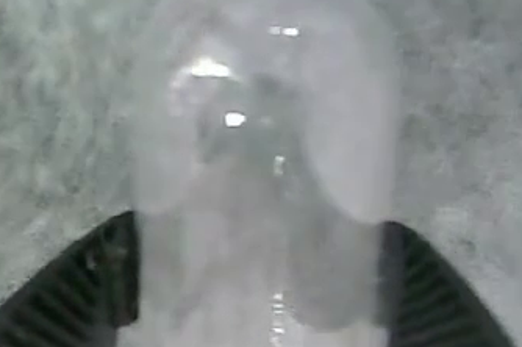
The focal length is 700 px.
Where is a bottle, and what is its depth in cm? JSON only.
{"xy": [266, 108], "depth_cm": 13.3}
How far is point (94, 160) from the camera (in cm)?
14.5
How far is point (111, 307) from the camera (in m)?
0.111
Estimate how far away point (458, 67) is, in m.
0.147
